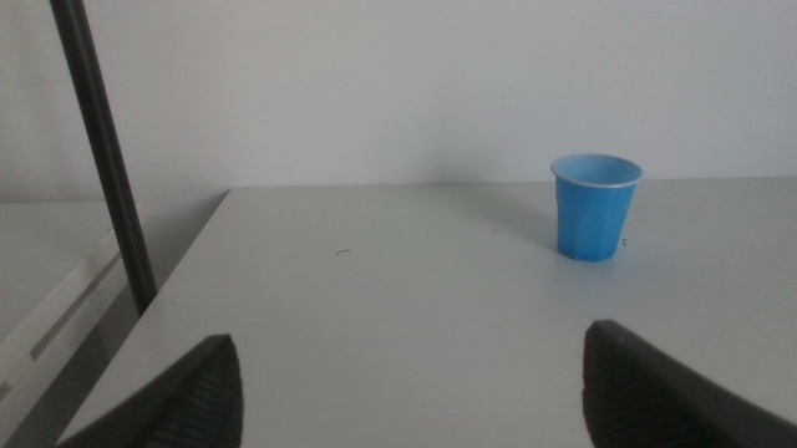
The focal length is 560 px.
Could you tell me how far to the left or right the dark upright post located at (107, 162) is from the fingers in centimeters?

Left: 21.9 cm.

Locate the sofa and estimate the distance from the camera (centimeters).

There isn't a sofa in this view.

